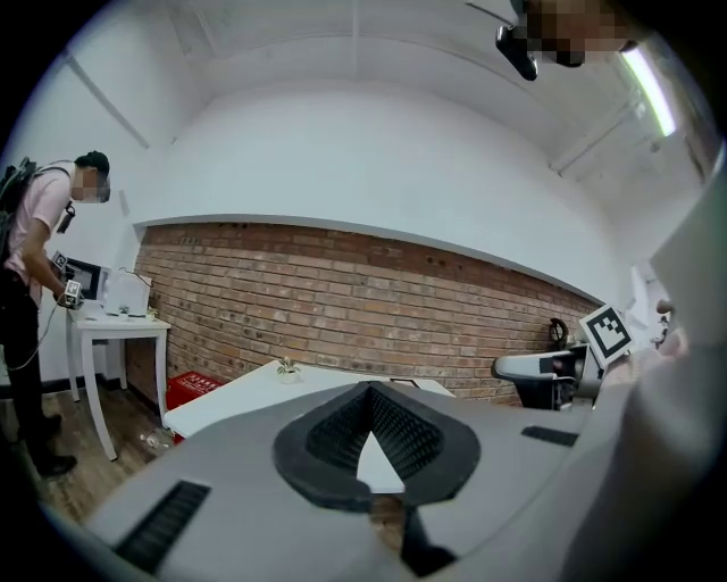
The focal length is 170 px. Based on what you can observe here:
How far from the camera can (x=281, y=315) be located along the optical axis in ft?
2.601

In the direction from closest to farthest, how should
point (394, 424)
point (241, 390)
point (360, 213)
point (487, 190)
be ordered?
point (394, 424)
point (241, 390)
point (360, 213)
point (487, 190)

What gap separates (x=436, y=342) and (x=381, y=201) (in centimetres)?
75.1

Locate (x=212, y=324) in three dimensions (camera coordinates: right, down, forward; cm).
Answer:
(-84.6, 17.3, 75.5)

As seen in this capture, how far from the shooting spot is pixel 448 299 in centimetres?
85.9

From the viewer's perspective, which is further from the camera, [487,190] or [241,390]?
[487,190]

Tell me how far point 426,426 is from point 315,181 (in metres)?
0.976

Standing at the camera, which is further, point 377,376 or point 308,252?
point 308,252

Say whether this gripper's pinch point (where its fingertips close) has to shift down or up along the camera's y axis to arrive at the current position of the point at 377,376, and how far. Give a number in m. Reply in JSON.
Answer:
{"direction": "down", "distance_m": 0.342}

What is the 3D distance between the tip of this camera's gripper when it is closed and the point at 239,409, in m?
0.445

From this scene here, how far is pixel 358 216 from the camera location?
0.742m

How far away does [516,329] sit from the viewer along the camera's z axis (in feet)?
2.828

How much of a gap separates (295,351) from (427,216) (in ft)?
2.996

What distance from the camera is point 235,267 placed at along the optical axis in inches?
31.95

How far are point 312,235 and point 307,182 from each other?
0.279m

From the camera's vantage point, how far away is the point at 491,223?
78.2cm

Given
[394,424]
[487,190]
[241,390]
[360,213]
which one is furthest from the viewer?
[487,190]

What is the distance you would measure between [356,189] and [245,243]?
2.213 feet

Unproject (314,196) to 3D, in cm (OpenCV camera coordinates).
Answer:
(-25.1, -47.1, 74.5)

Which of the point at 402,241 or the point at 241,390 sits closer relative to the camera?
the point at 241,390

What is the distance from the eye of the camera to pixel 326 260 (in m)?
0.848

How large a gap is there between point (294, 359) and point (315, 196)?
80.0 centimetres

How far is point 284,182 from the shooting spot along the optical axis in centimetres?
75.0

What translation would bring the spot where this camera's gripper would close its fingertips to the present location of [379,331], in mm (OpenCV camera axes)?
(60, 131, 703)

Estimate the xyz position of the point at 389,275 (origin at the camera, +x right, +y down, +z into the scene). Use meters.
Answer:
(0.117, -0.089, 0.857)

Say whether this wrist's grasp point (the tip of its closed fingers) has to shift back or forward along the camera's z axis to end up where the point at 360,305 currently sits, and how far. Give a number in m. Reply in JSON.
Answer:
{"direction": "forward", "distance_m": 0.716}

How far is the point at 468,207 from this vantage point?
2.565 ft
